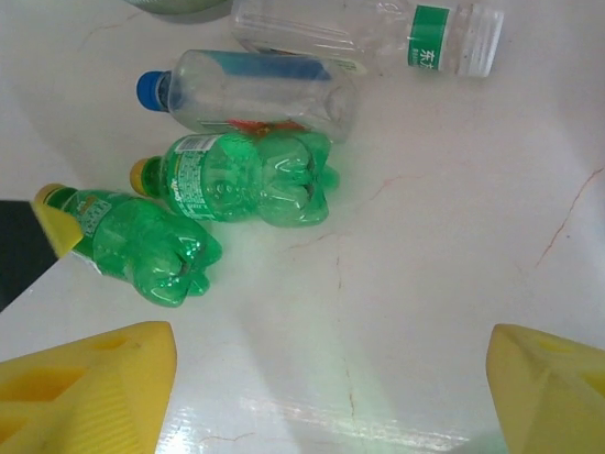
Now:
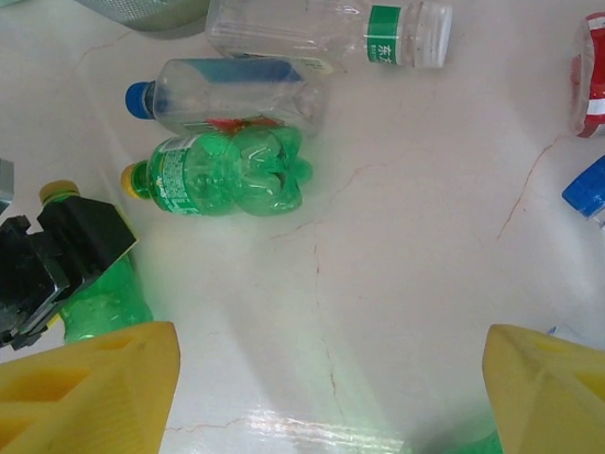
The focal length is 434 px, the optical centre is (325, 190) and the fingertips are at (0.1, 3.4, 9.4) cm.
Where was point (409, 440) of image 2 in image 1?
out of view
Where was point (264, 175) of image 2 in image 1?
[292, 186]
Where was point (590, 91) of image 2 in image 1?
out of view
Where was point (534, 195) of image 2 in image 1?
[579, 221]
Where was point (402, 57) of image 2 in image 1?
[444, 63]
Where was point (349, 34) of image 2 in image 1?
[390, 36]
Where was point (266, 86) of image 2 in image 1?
[295, 87]
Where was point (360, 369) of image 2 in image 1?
[381, 391]
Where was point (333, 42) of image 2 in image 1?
[373, 43]
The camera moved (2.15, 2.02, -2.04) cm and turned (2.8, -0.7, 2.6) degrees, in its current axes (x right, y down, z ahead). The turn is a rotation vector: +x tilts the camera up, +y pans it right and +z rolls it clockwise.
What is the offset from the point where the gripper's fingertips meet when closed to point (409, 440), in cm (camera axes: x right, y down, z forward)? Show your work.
Same point in image 1: out of view, so can't triangulate
Estimated depth: about 26.7 cm
Right of the camera: about 5.2 cm
Down from the camera: about 15.6 cm
From the fingertips = (right, down, depth) - fingertips = (5.2, 15.6, 26.7) - (0.1, 3.4, 9.4) = (5.1, 12.2, 17.3) cm
Between the fingers? no
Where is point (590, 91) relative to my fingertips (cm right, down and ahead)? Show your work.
Same point in image 1: out of view, so can't triangulate
Estimated depth: about 20.7 cm
Right of the camera: about 12.8 cm
Down from the camera: about -4.8 cm
From the fingertips = (right, down, depth) - fingertips = (12.8, -4.8, 20.7) - (0.1, 3.4, 9.4) = (12.7, -8.2, 11.3) cm
Between the fingers? no
